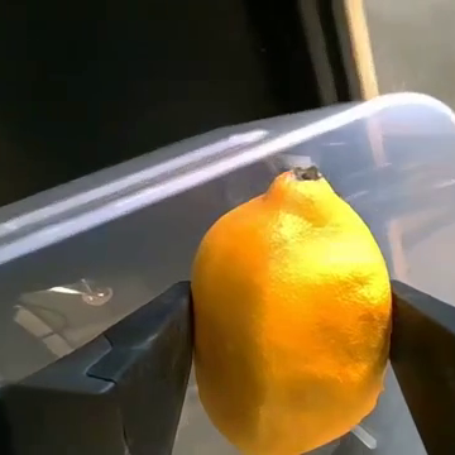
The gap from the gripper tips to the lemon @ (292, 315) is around 0.025 m.
